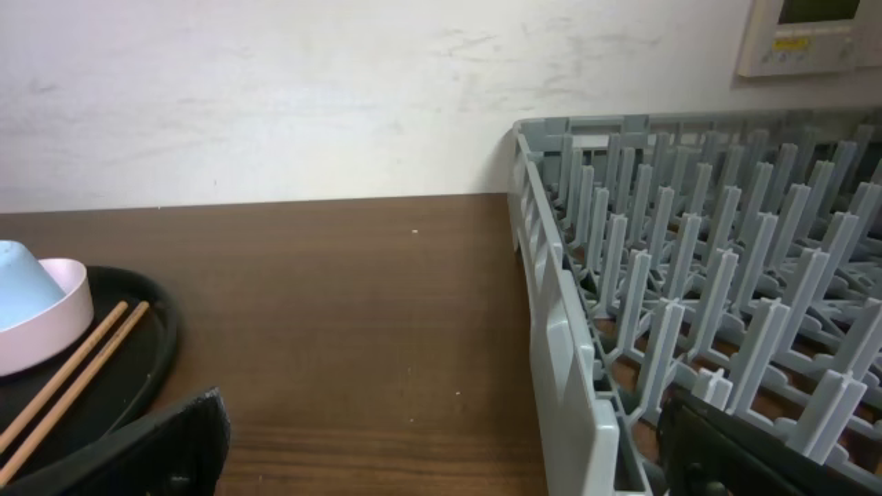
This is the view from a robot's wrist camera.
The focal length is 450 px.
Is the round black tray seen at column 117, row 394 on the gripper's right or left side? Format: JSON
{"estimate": "left"}
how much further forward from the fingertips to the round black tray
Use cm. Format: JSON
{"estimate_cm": 17.9}
